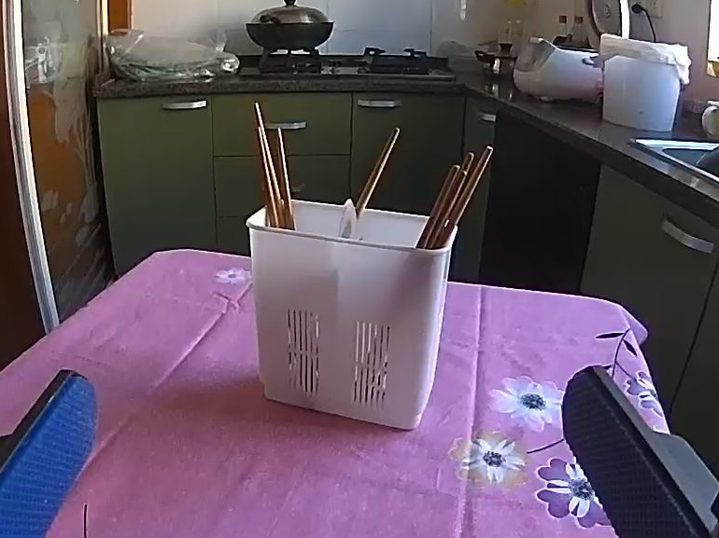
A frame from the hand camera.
For the white bucket seen at (345, 314), is its width over 0.29 ft? Format: JSON
Answer: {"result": true}
Which of the two, the stove seen at (376, 62) or the white bucket seen at (345, 314), is further from the camera? Format: JSON
Answer: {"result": "stove"}
